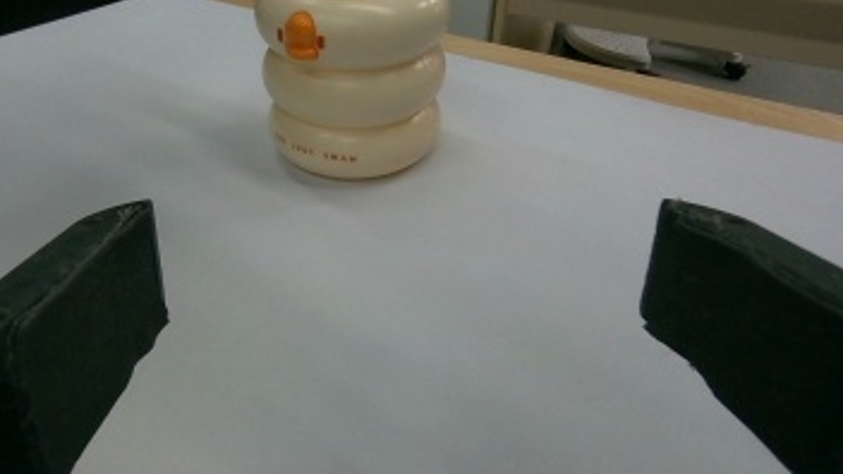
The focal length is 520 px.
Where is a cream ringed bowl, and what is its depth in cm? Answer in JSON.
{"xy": [362, 22], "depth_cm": 24.0}
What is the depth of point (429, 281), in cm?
23.1
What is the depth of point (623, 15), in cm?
130.3
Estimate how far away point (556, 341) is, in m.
0.20
